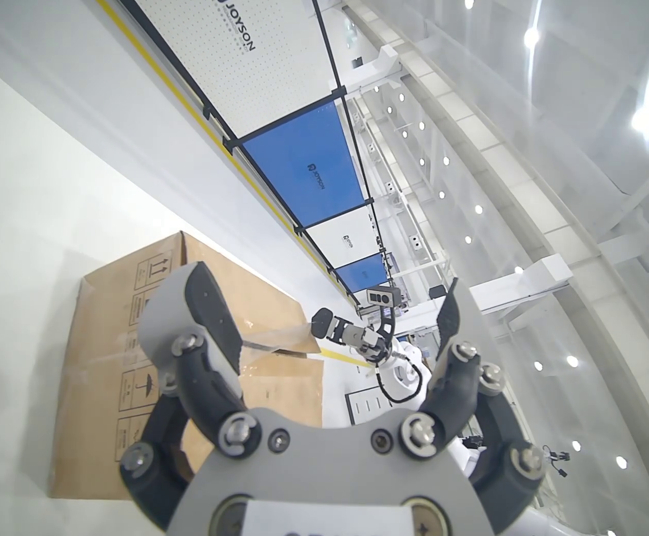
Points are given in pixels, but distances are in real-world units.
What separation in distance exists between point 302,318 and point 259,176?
8.238 ft

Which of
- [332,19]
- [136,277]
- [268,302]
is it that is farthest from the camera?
[332,19]

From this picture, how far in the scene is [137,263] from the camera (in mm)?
269

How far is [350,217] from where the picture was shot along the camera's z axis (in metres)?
3.477

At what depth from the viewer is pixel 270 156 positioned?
8.081 ft

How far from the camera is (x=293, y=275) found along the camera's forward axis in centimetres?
291.9

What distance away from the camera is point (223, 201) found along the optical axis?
195.7 centimetres

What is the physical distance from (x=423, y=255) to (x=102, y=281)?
6.894 meters

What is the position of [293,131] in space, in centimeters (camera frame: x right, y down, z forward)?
(-28.9, -128.1, 227.7)

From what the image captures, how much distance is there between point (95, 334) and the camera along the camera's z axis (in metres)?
0.250

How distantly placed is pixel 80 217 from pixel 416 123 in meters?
7.414

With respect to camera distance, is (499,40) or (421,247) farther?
(421,247)

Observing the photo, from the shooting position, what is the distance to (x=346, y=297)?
560.0 centimetres

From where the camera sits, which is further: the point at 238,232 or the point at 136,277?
the point at 238,232

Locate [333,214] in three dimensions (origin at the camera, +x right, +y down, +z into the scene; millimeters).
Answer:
(131, -728, 3364)

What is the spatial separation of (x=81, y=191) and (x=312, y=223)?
315.4 cm

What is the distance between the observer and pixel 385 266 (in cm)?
489.2

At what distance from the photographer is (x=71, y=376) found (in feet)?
0.787

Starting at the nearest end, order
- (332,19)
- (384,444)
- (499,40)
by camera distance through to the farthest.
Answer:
(384,444) < (499,40) < (332,19)

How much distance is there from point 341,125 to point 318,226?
4.753ft

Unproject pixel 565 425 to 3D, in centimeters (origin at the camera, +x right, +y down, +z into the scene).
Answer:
(470.7, 311.0, 424.1)

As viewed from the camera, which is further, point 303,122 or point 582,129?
point 582,129

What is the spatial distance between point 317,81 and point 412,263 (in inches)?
212.00
